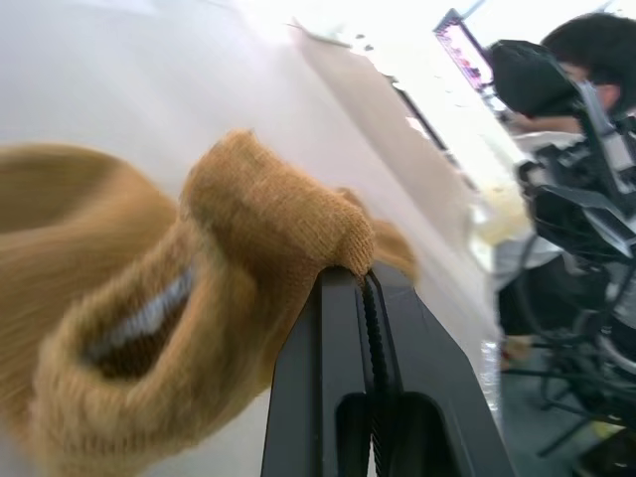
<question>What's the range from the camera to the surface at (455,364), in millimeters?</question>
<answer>Around 63 millimeters.</answer>
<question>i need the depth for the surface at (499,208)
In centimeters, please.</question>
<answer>Around 43.3 centimeters.</answer>
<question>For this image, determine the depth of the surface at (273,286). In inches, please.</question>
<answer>Around 3.5 inches.</answer>
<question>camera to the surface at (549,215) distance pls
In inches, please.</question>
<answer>Around 8.8 inches.</answer>
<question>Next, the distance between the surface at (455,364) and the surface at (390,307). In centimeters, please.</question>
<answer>Around 1.5 centimeters.</answer>
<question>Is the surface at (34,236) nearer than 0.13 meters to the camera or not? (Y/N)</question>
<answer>Y.</answer>
